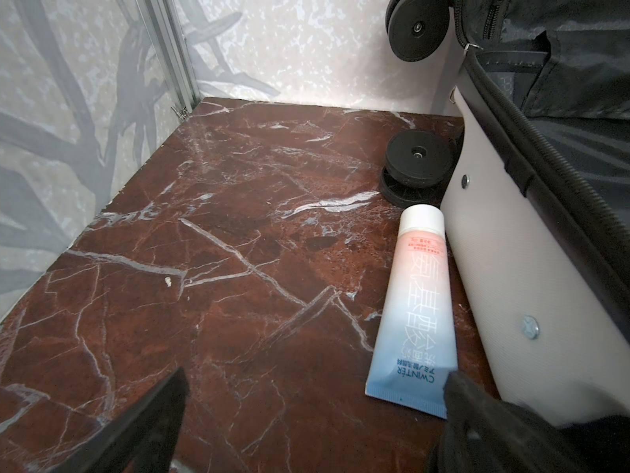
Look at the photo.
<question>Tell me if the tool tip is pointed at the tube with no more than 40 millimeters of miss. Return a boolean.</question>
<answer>False</answer>
